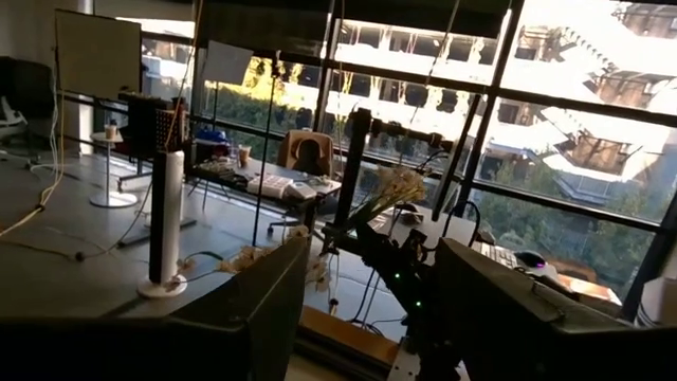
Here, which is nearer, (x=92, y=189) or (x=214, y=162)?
(x=214, y=162)

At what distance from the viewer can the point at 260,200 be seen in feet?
6.933

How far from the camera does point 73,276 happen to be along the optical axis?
2.187 metres

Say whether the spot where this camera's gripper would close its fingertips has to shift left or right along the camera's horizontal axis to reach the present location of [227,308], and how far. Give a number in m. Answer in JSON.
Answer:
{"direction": "left", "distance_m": 0.031}

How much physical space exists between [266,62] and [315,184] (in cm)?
178.7

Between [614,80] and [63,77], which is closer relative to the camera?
[614,80]

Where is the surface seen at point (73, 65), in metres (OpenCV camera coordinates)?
(-2.709, -1.300, 3.418)

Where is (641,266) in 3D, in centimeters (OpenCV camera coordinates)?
(268.6, 64.7, 303.5)

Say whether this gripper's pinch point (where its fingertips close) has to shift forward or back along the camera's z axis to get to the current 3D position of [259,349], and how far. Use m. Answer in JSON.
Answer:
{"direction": "back", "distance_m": 0.045}

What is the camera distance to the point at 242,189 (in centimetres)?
212.5

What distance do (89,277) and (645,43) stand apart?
4444mm

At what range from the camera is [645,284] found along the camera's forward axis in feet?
9.234

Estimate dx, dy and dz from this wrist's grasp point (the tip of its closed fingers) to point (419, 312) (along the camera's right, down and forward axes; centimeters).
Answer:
(12.5, 18.7, 48.4)

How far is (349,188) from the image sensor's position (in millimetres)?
1153

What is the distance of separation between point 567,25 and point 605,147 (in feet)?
3.537

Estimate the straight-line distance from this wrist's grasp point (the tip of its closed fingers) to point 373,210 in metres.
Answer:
0.542

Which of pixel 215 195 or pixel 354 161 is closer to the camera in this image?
pixel 354 161

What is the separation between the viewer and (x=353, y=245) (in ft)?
3.579

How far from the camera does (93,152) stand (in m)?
4.167

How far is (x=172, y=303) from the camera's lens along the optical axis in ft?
7.084

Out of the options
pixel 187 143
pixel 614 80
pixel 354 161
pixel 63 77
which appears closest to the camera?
pixel 354 161

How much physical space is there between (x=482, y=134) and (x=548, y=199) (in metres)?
0.846

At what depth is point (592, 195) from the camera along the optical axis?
3.032m

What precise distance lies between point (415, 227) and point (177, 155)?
4.980ft

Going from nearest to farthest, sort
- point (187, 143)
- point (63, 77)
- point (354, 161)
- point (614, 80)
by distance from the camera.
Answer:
point (354, 161) → point (187, 143) → point (614, 80) → point (63, 77)

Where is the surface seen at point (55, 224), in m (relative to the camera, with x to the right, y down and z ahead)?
(-2.327, 0.252, 2.752)

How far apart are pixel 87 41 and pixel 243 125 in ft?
5.599
